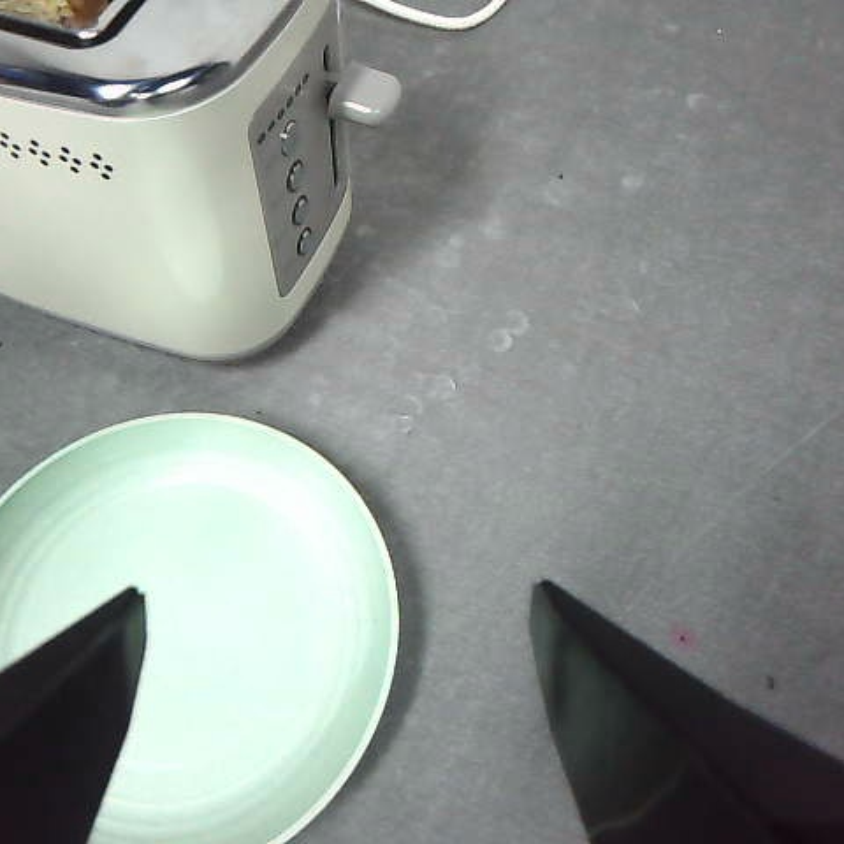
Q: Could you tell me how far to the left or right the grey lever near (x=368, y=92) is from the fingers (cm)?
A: Right 1.3 centimeters.
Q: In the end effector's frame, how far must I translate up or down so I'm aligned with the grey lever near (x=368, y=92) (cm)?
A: Up 8.0 centimeters.
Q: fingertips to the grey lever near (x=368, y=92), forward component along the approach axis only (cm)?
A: 27.2 centimeters.
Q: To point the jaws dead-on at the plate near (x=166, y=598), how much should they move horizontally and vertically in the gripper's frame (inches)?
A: Left 3.1 inches, down 5.4 inches.
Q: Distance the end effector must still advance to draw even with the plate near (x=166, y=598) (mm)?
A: 208 millimeters.
